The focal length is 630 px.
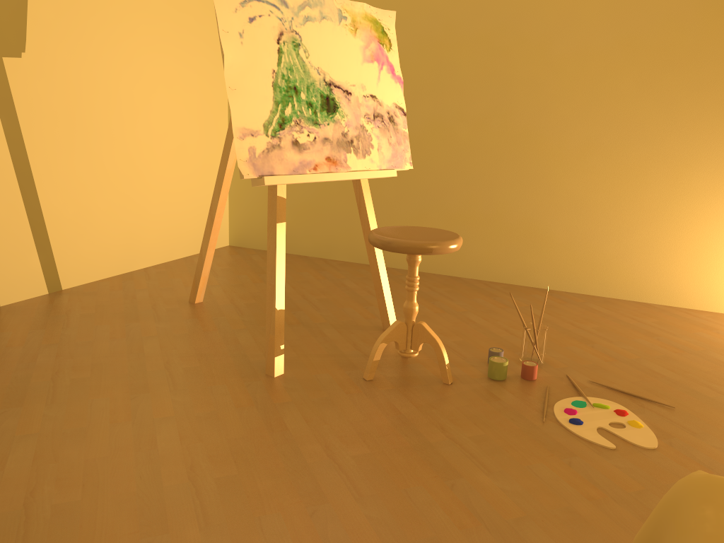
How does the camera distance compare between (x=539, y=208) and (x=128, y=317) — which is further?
(x=539, y=208)

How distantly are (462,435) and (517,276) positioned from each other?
2.07 meters

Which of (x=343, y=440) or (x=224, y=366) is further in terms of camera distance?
(x=224, y=366)

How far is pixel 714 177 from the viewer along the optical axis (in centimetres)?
335

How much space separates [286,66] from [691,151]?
2.30 metres

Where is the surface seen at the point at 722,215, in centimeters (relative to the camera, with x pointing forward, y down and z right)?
(337, -30, 194)

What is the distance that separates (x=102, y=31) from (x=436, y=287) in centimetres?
234

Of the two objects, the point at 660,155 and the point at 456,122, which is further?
the point at 456,122

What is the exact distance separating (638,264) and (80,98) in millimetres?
3195

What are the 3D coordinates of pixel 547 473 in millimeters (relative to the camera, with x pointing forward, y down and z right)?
(1770, 570, 524)

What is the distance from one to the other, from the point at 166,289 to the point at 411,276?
1.68 meters

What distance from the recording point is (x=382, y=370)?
2.45 m

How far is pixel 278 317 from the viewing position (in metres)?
2.36

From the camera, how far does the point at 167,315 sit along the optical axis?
3007 mm

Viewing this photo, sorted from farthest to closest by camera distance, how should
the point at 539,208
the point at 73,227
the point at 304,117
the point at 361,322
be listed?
1. the point at 539,208
2. the point at 73,227
3. the point at 361,322
4. the point at 304,117

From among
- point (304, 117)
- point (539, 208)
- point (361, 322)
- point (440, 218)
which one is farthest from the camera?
point (440, 218)

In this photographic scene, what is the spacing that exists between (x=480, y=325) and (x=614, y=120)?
1443 mm

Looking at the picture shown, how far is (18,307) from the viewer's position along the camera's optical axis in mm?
3037

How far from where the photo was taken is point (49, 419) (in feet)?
6.41

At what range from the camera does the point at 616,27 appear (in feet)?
11.1

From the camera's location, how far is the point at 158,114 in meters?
3.85

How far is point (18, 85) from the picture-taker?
297cm

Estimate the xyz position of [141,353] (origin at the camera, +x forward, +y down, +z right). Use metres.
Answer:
(2.52, 0.33, -0.89)
